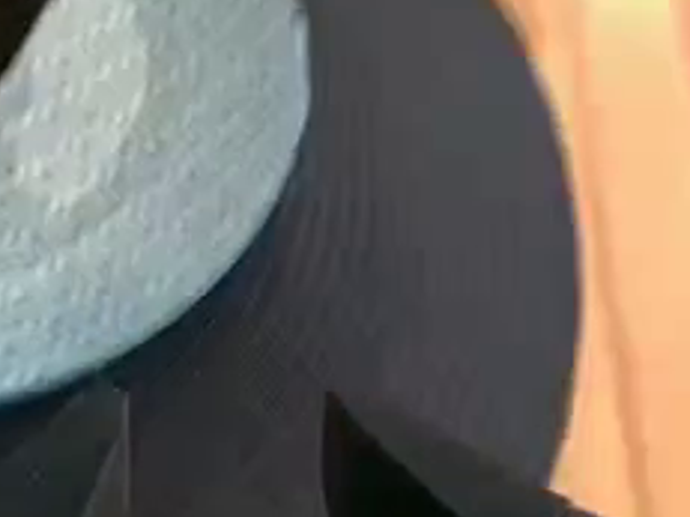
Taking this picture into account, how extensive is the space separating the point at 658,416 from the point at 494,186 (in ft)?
0.207

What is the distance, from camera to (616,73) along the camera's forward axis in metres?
0.275

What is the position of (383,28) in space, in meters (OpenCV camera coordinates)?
(0.008, -0.058, 0.252)

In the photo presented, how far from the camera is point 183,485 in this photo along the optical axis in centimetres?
18.7

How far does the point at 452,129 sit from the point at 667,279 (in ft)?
0.205

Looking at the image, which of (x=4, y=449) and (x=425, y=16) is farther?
(x=425, y=16)

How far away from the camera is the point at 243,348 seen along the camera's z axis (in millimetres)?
203

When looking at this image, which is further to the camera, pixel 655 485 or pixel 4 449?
pixel 655 485

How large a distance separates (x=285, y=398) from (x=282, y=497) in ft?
0.066

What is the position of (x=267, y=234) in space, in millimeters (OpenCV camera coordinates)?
(-18, -5, 215)

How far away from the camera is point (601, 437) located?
227 mm

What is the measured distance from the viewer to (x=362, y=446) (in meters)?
0.092

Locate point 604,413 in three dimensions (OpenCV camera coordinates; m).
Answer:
(0.056, 0.035, 0.229)

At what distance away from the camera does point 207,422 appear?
0.194 metres

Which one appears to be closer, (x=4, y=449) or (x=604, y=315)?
(x=4, y=449)

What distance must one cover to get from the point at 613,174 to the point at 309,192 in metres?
0.083

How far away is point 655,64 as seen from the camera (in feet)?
0.922

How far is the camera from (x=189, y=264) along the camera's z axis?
0.200 meters

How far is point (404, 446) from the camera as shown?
0.296 feet

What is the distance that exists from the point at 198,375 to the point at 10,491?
124mm

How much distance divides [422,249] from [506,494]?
0.146 meters
